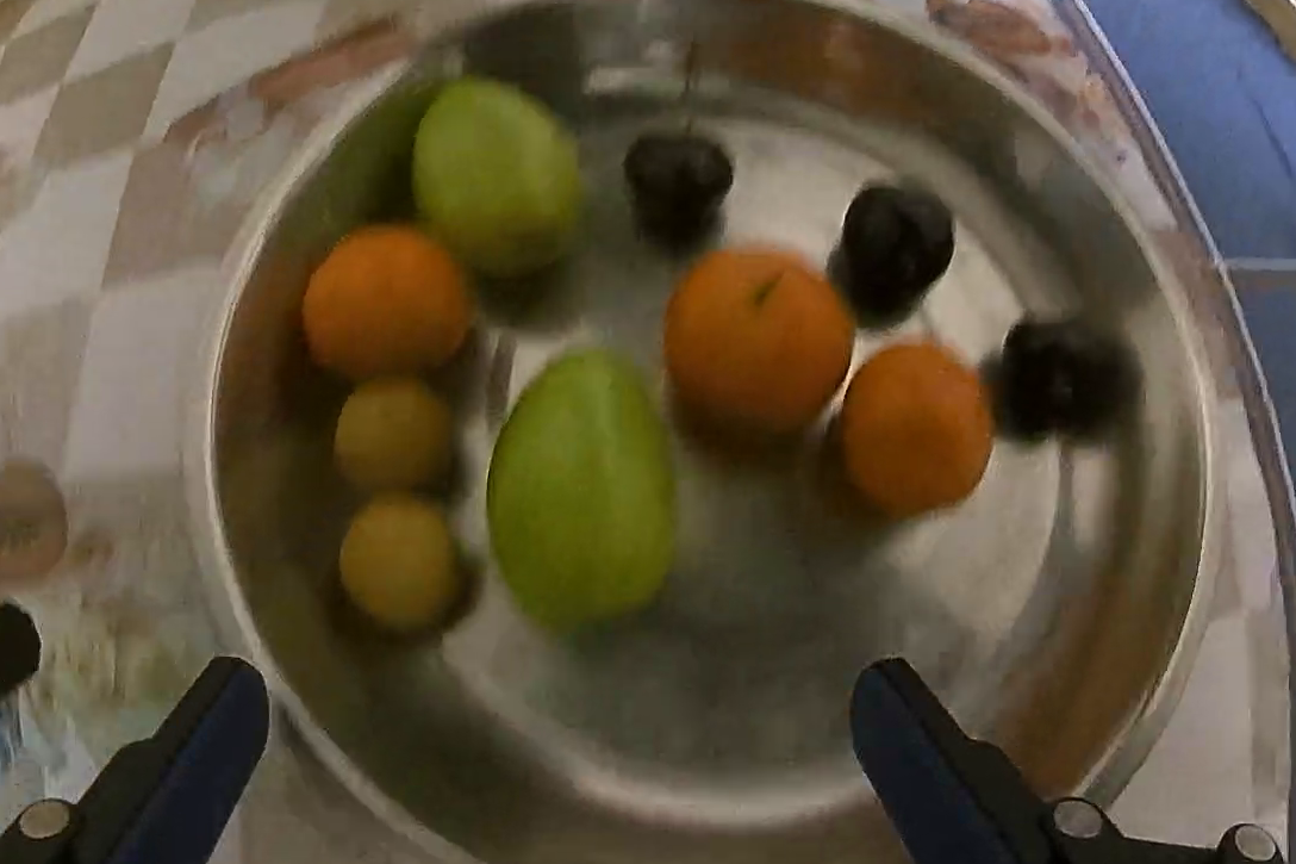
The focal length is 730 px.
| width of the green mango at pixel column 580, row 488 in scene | 3 centimetres |
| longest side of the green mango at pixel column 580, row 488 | 5 centimetres |
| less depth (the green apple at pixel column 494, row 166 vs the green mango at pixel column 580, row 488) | The green mango |
